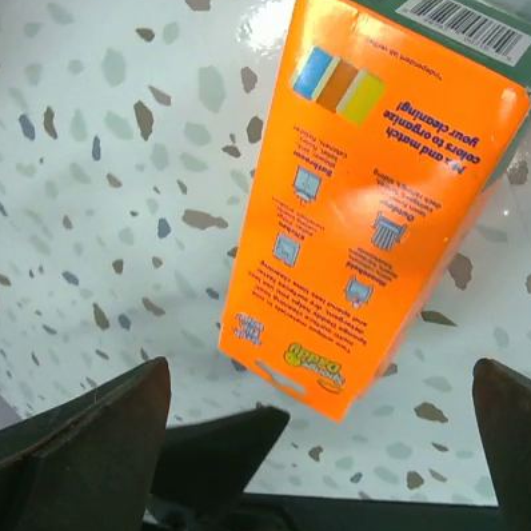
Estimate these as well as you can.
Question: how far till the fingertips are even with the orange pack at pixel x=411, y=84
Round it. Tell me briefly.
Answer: 5 cm along the approach axis.

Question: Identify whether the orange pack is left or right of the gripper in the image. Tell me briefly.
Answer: Right for the orange pack.

